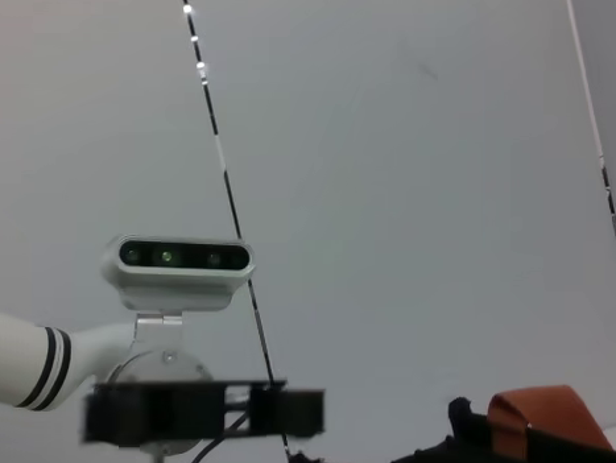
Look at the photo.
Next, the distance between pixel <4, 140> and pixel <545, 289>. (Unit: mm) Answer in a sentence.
Measured point to point, pixel <4, 140> and pixel <545, 289> are 596 mm apart.
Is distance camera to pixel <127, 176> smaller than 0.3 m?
No.
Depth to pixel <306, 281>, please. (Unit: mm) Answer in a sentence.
Looking through the camera, pixel <306, 281> is about 857 mm away.
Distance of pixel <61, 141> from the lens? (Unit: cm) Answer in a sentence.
The camera sees pixel <61, 141> at a depth of 81 cm.
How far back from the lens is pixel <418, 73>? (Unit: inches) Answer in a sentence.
The range from the camera to pixel <418, 73> is 34 in.
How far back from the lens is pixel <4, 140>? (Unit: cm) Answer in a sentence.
The distance from the camera to pixel <4, 140> is 80 cm.
